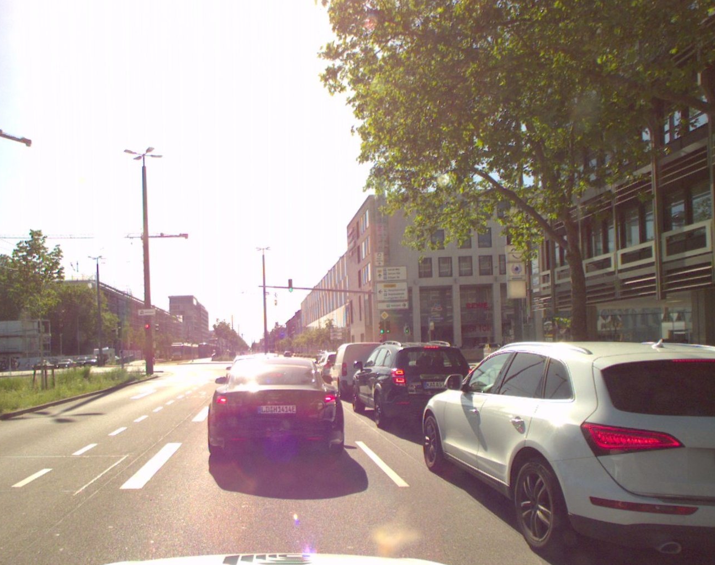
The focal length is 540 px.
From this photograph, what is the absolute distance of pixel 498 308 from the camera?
72.6 meters

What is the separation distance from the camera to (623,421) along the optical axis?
150 inches

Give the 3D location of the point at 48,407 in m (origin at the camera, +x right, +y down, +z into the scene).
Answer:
(-8.65, 3.39, 13.41)

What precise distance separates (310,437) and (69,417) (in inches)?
300

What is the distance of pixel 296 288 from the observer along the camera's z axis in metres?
35.2

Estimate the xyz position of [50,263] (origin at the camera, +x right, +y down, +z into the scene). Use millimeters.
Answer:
(-11226, -775, 18070)

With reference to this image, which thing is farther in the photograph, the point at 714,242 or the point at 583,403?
the point at 714,242

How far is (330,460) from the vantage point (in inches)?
285

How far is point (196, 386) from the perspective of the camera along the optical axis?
2200cm

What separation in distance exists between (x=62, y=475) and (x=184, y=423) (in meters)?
4.82

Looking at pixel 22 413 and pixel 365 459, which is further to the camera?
pixel 22 413

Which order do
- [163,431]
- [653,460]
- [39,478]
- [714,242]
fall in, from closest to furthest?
1. [653,460]
2. [39,478]
3. [163,431]
4. [714,242]

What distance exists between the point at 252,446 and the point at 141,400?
10.5m

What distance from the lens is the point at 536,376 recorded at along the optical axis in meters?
4.83

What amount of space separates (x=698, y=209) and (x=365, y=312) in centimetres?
5416

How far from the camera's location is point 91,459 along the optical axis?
6.83 meters

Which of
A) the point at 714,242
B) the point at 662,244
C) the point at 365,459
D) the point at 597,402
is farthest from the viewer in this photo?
the point at 662,244

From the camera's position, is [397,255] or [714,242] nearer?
[714,242]

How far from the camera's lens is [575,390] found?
4211 millimetres

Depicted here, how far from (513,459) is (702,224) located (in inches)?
807

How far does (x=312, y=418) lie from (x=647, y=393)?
13.0 ft

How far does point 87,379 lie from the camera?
1866 centimetres

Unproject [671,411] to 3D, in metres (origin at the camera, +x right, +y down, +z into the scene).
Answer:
(1.97, 0.85, 3.81)
